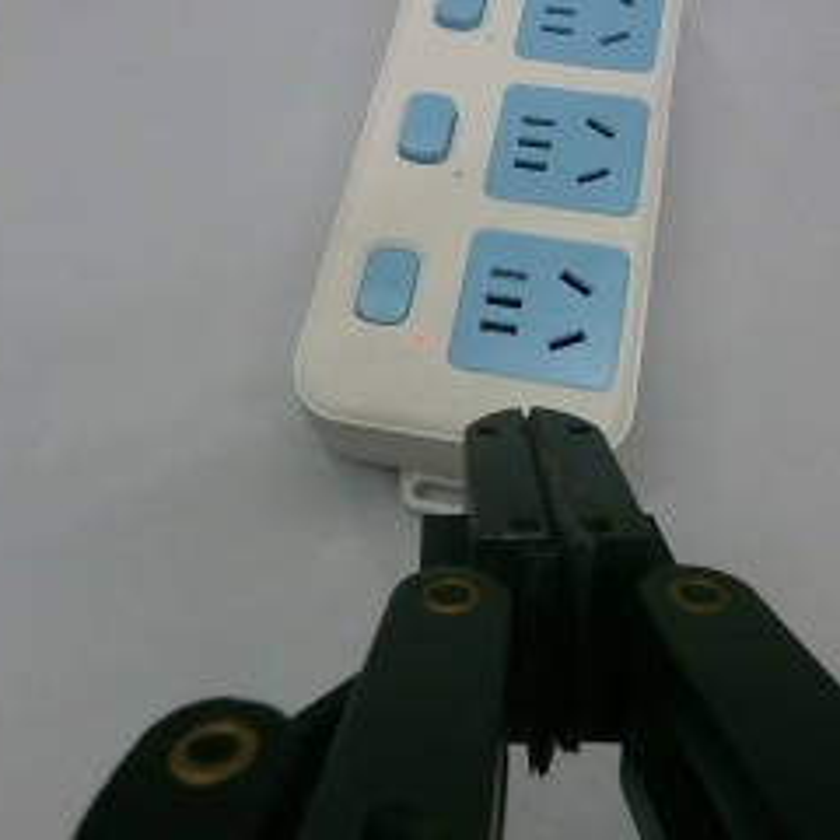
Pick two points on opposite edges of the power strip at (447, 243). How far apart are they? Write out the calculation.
Actual size ≈ 6.9 cm
Edge pixels: (335, 231), (648, 266)
Size in pixels = √((648 − 335)² + (266 − 231)²) = 315 px
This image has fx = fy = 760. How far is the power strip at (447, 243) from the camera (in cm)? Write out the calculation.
Depth = focal length × actual size ÷ size in pixels = 760 × 6.9 ÷ 315 = 16.6 cm
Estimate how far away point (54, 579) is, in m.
0.170
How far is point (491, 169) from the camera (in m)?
0.172
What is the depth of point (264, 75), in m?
0.223
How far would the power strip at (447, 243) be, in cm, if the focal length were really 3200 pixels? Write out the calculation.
Depth = focal length × actual size ÷ size in pixels = 3200 × 6.9 ÷ 315 = 70.1 cm
